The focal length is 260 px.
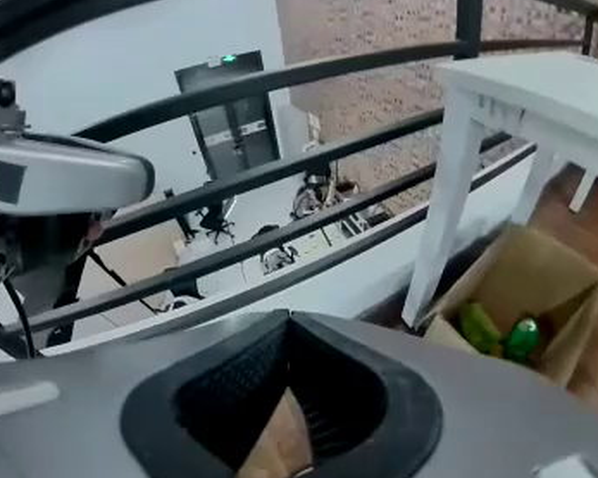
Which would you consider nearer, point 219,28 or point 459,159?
point 459,159

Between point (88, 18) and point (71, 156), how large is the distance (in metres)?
0.290

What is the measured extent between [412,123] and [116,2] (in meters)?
0.602

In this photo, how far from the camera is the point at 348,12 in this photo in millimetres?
2442

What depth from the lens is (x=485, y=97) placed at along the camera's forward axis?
0.270 meters

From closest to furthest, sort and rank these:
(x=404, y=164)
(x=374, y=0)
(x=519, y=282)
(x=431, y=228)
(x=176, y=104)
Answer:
(x=176, y=104)
(x=431, y=228)
(x=519, y=282)
(x=374, y=0)
(x=404, y=164)

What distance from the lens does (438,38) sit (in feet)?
5.605

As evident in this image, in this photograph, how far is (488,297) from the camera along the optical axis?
766mm

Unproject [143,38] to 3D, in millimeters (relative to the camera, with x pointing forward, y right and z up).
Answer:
(3622, -3026, 3732)

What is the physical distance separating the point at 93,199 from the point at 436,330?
613mm

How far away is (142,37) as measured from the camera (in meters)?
3.584

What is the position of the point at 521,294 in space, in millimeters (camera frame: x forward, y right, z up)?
(685, 687, -198)

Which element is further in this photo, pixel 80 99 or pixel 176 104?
pixel 80 99

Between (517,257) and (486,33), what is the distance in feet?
6.089

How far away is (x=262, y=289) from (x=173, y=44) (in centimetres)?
561.6

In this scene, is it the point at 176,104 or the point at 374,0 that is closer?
the point at 176,104

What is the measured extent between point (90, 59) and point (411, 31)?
555.0 centimetres

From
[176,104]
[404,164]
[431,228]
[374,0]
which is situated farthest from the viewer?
[404,164]

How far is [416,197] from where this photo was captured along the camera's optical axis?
2937 millimetres

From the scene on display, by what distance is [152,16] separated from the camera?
3.379 m

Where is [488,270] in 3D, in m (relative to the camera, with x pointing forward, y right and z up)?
(0.724, 0.586, -0.115)

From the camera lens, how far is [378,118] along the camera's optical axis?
2.983 m

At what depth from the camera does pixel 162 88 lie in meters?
4.518
